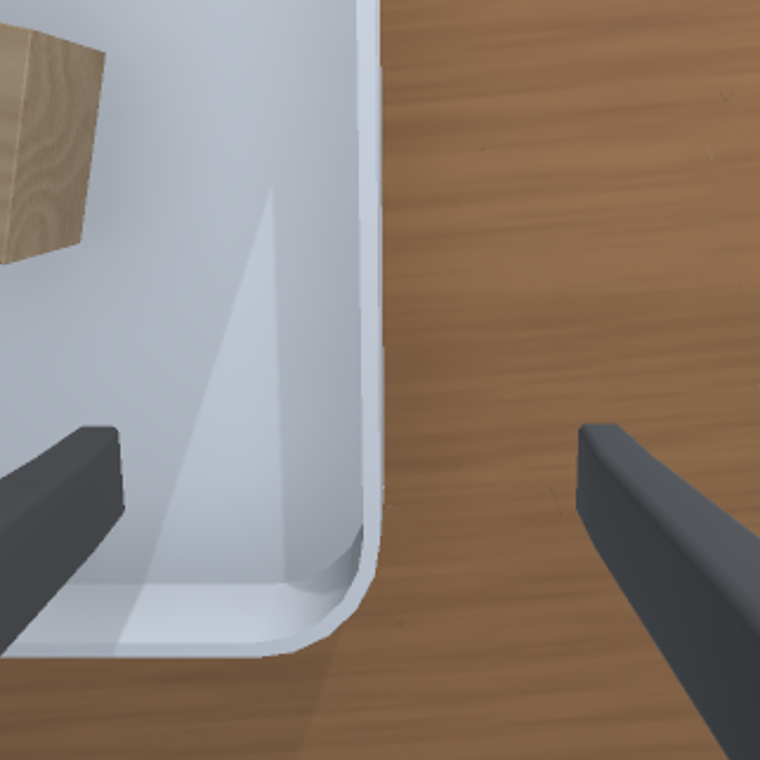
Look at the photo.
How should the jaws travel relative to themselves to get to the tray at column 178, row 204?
5.6 centimeters to the left, 3.7 centimeters up and 12.1 centimeters forward.
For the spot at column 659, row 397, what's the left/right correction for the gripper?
Maybe 8.7 centimeters to the right.
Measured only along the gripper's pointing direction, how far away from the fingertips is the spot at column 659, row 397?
Estimated 12.2 centimeters.
